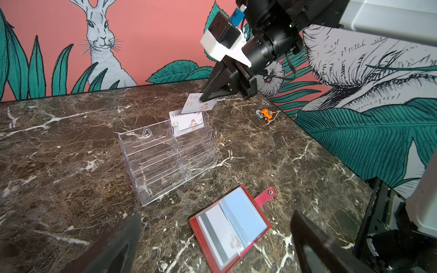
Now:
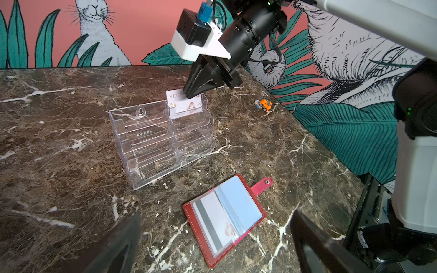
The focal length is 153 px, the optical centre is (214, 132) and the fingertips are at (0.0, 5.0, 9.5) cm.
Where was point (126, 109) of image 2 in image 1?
[133, 131]
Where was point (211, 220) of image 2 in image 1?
[216, 233]
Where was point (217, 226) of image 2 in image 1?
[222, 238]
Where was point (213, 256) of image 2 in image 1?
[220, 269]
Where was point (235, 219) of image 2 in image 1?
[240, 231]
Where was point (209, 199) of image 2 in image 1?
[214, 212]
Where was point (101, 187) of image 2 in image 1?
[113, 205]
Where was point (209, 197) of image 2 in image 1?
[214, 210]
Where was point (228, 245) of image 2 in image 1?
[234, 257]
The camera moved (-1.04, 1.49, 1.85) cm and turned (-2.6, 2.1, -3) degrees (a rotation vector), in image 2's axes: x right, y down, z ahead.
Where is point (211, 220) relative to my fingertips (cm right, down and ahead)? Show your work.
Same point in image 1: (216, 233)
Lens distortion: small
Without the rotation = (216, 233) rotated by (2.6, -2.1, 3) degrees = (205, 223)
Shift in x = 205 - 211 = -6 px, too small to triangulate
Estimated depth ≈ 29.0 cm
Right of the camera ≈ -0.7 cm
Down from the camera ≈ 15.6 cm
From the fingertips = (right, down, depth) - fingertips = (-0.7, 15.6, 29.0) - (0.0, 5.0, 9.5) = (-0.7, 10.6, 19.5) cm
Between the fingers? no
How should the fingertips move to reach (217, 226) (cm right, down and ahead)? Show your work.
Same point in image 1: (222, 238)
Lens distortion: small
Without the rotation = (222, 238) rotated by (2.6, -2.1, 3) degrees = (211, 228)
Shift in x = 211 - 217 = -6 px, too small to triangulate
Estimated depth ≈ 28.8 cm
Right of the camera ≈ 0.5 cm
Down from the camera ≈ 16.5 cm
From the fingertips = (right, down, depth) - fingertips = (0.5, 16.5, 28.8) - (0.0, 5.0, 9.5) = (0.5, 11.5, 19.3) cm
Between the fingers? no
